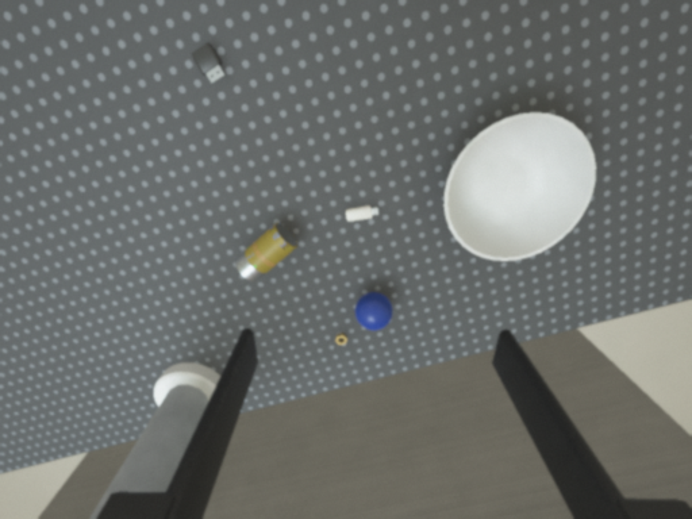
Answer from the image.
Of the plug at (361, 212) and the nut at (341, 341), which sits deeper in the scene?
The nut sits farther back.

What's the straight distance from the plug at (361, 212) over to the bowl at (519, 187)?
The distance is about 16.2 centimeters.

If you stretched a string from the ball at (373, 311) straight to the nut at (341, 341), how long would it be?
Estimated: 8.5 centimeters.

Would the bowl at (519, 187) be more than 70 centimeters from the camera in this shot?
No

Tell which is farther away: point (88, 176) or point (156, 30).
I think point (88, 176).

